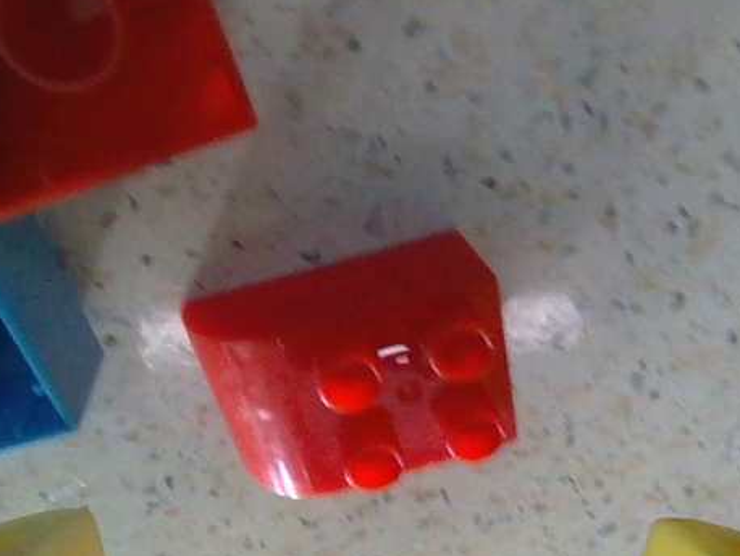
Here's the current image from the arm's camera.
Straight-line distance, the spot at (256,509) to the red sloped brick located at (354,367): 5.4 cm.
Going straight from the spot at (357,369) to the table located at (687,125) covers 6.8 cm.
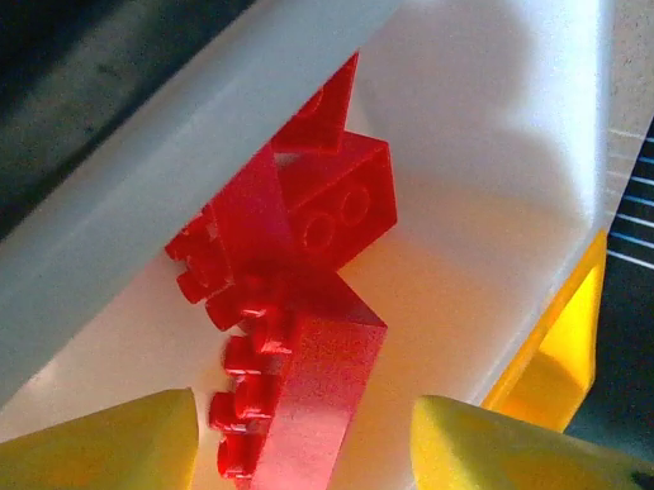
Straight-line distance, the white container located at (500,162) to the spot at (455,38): 4.0 cm.
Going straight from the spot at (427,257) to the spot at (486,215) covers 2.3 cm.
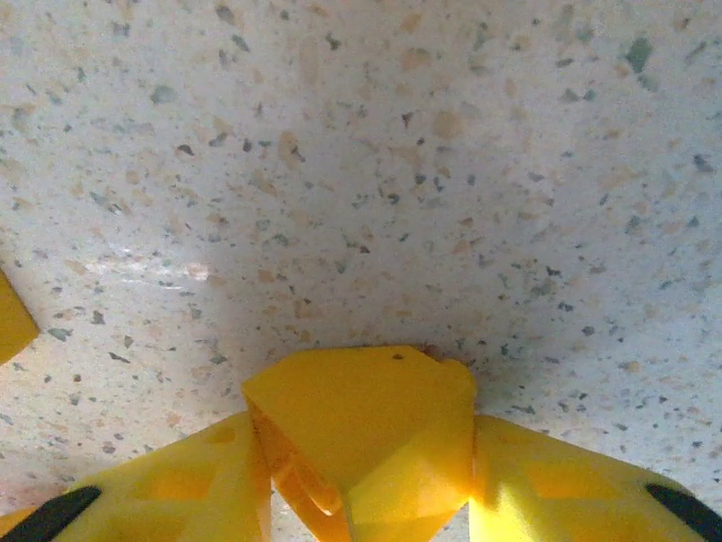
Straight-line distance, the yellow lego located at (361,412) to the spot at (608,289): 4.9 cm.
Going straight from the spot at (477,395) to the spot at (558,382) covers 1.7 cm.
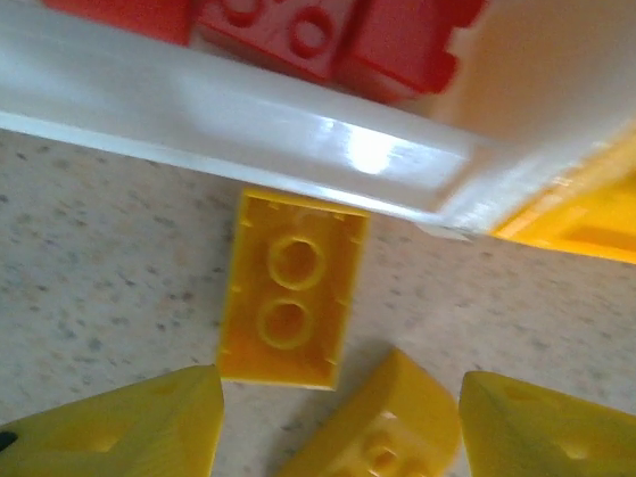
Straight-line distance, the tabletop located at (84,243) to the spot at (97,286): 1.3 cm.
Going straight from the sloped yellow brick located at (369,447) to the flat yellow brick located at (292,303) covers 5.0 cm.
